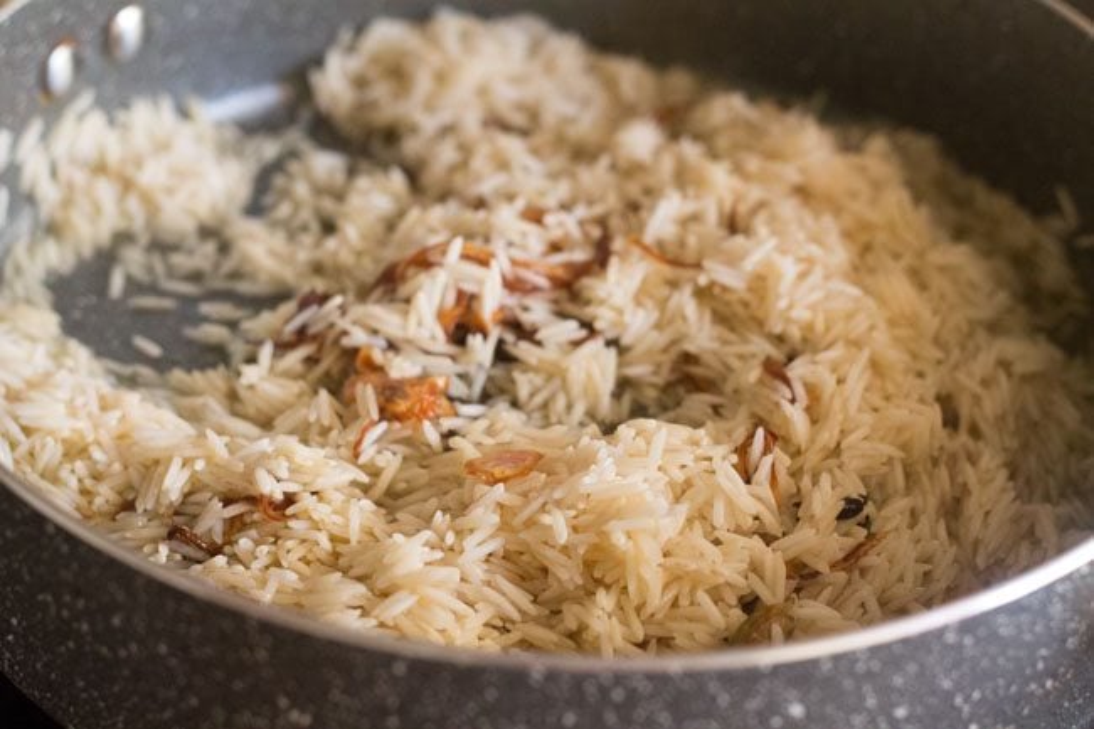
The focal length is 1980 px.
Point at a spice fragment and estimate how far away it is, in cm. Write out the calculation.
Position in the image: (502, 465)
Edges: (463, 472), (542, 458)
Size in pixels = √((542 − 463)² + (472 − 458)²) = 80 px
Real size ≈ 1.5 cm
Depth = focal length × real size ÷ size in pixels = 1980 × 1.5 ÷ 80 = 37.1 cm
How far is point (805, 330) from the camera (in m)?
0.405
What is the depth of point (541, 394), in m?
0.401
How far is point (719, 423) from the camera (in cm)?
38.9
